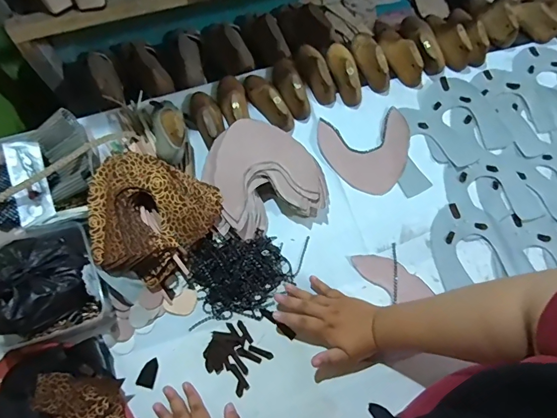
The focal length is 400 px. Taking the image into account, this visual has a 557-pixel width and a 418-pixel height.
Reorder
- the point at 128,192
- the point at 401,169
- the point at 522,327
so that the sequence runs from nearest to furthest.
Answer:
the point at 522,327
the point at 128,192
the point at 401,169

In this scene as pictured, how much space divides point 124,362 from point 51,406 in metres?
0.106

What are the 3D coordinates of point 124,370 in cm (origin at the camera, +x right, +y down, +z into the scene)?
(-23.1, 24.5, 58.6)

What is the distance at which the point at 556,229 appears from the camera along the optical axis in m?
0.650

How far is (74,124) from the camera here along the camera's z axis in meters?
0.681

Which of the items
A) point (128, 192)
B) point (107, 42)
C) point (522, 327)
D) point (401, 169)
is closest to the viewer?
point (522, 327)

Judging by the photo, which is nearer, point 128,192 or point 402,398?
point 402,398

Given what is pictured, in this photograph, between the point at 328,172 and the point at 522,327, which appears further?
the point at 328,172

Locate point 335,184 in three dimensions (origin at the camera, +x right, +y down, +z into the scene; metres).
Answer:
(0.102, -0.039, 0.705)

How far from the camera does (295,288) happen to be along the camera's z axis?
610mm

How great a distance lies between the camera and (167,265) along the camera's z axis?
615 mm

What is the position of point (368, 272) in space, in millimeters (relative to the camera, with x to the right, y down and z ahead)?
(149, 107, 636)

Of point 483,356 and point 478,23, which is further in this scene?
point 478,23

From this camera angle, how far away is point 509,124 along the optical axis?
740 millimetres

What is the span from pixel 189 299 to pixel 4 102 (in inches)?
32.24

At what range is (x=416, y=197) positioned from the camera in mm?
690

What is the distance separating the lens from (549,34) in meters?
0.810

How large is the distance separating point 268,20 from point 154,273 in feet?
2.016

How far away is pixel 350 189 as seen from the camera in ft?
2.310

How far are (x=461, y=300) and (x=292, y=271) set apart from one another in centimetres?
27.5

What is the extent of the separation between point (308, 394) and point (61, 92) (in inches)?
32.95

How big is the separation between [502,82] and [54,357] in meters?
0.910

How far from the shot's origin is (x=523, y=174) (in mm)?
702
